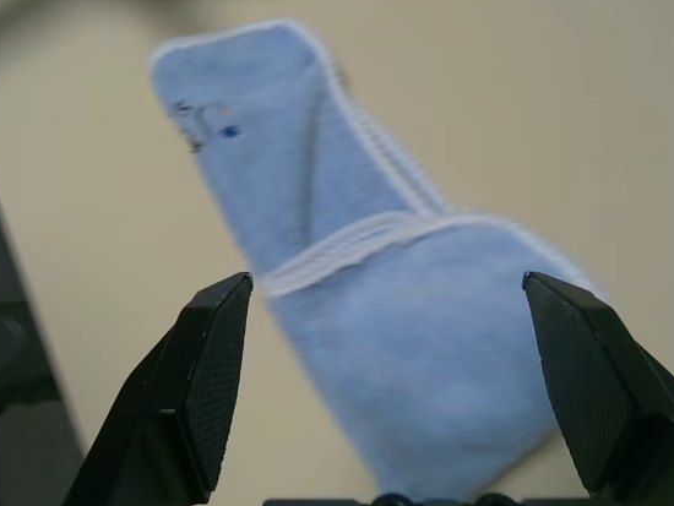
> Need the farther of the spot at pixel (x=431, y=478) and the spot at pixel (x=221, y=397) from the camera. Answer in a sentence.
Comparing the spot at pixel (x=221, y=397) and the spot at pixel (x=431, y=478), the more distant object is the spot at pixel (x=431, y=478).
> does the spot at pixel (x=489, y=393) sit closer to the lens than the spot at pixel (x=581, y=303) does
Yes or no?
no
> Estimate the camera's range to the spot at pixel (x=646, y=229). Answer in a sentence.
Measured from the camera, the spot at pixel (x=646, y=229) is 263 mm away.
> From the camera's point of view, is the spot at pixel (x=82, y=282) more than 700 mm away? Yes or no?
no
> Could you tell me how far apart the spot at pixel (x=431, y=478) and the spot at pixel (x=21, y=353) really are? Answer in a sentence.
The spot at pixel (x=431, y=478) and the spot at pixel (x=21, y=353) sit about 358 mm from each other.
> Depth reading at the spot at pixel (x=21, y=353)? Tell me briefly.
The depth of the spot at pixel (x=21, y=353) is 406 mm.
> Let me check the distance from the spot at pixel (x=646, y=229) to the spot at pixel (x=581, y=303). Answer in a sentence.
The spot at pixel (x=646, y=229) and the spot at pixel (x=581, y=303) are 207 mm apart.
